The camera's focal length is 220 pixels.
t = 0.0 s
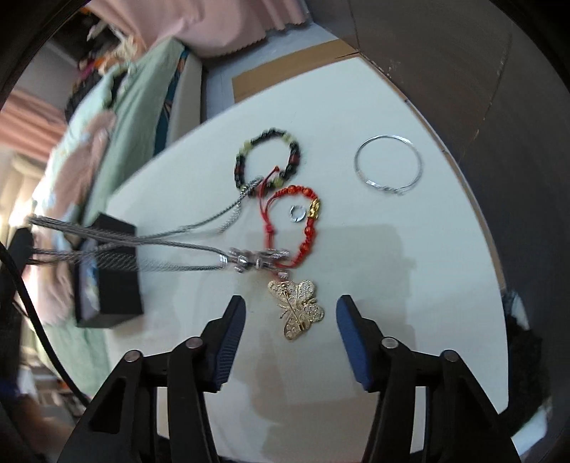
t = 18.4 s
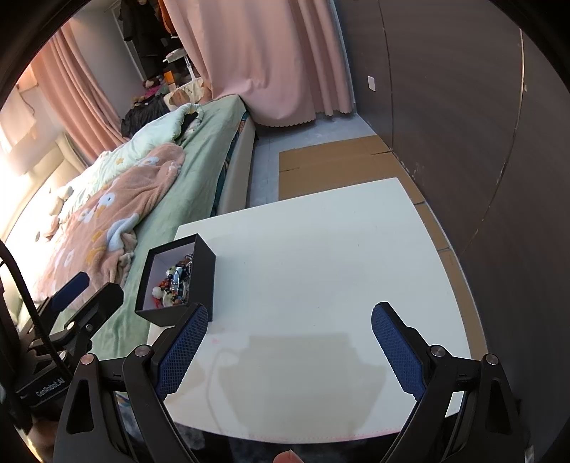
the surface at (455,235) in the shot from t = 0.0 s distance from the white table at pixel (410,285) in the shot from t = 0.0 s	0.047m
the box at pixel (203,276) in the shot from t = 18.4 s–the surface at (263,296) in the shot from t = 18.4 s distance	0.088m
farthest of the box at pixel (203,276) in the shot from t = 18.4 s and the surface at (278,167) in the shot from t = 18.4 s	the surface at (278,167) in the shot from t = 18.4 s
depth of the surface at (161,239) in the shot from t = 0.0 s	0.208m
